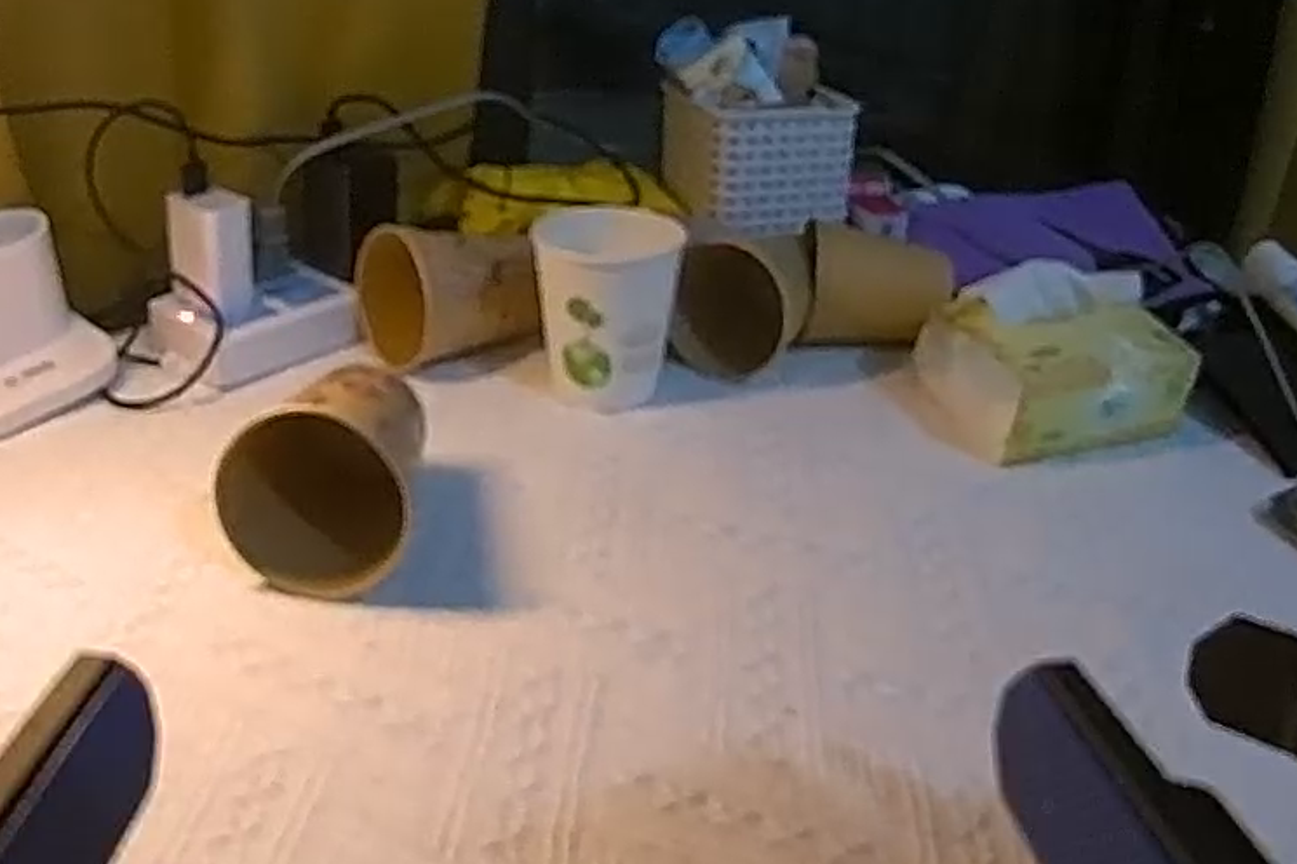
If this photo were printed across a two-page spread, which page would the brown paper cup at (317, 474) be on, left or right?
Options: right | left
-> left
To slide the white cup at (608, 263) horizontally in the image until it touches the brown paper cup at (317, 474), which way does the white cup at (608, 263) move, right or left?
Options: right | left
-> left
